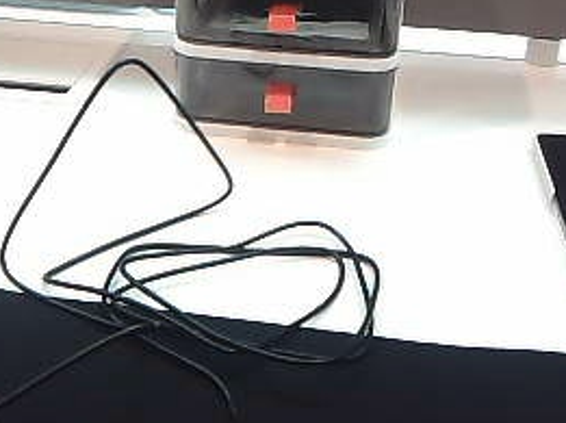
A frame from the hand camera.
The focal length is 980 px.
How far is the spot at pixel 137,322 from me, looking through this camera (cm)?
Roughly 41.3 centimetres.
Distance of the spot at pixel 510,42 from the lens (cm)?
Roughly 74.2 centimetres.
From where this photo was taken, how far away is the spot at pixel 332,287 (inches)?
Roughly 17.7 inches.
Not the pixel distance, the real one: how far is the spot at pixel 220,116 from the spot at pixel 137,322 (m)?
Roughly 0.196 metres.
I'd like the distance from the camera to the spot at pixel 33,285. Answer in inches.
Roughly 17.3 inches.
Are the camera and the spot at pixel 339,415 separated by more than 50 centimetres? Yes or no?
No.
